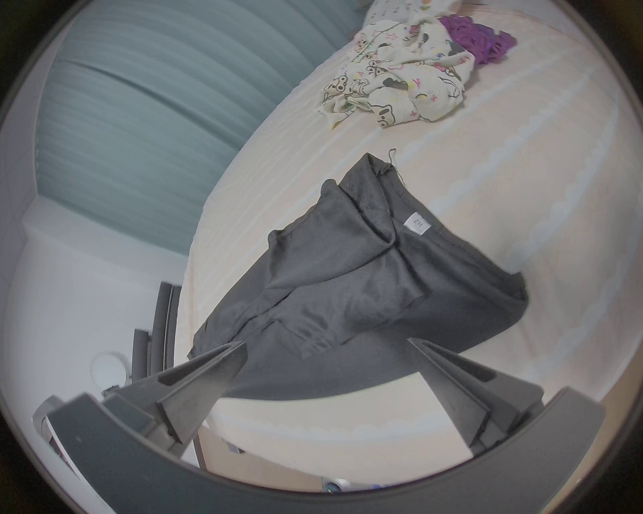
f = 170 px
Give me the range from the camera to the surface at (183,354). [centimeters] 54.2 centimeters
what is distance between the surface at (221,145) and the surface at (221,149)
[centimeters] 3.6 centimeters
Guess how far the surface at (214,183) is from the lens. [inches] 57.2 inches
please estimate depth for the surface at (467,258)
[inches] 4.4 inches
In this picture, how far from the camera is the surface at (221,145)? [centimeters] 118.9 centimeters
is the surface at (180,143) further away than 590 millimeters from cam yes
